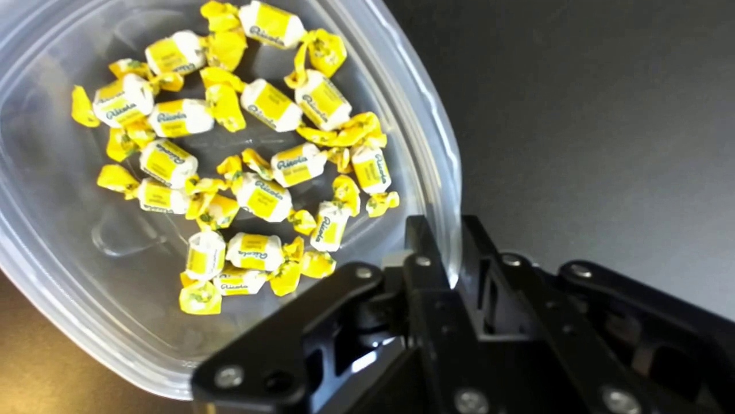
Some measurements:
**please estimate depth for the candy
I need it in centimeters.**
Roughly 18.2 centimetres

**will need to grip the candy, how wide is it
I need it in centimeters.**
Roughly 1.6 centimetres

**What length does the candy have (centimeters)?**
Roughly 2.7 centimetres

